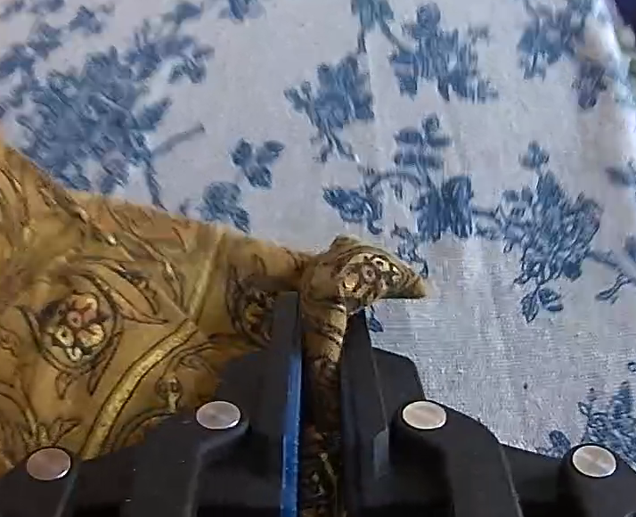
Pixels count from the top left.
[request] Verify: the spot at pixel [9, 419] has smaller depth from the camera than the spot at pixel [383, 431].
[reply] No.
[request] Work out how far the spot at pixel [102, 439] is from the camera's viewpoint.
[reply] 10.8 cm.
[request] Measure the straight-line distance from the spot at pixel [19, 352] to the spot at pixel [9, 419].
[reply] 1.6 cm.
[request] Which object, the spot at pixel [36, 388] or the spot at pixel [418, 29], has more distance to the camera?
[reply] The spot at pixel [418, 29].
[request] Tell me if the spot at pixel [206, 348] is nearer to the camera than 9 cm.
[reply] No.
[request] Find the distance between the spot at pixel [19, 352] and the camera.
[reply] 11.4 cm.
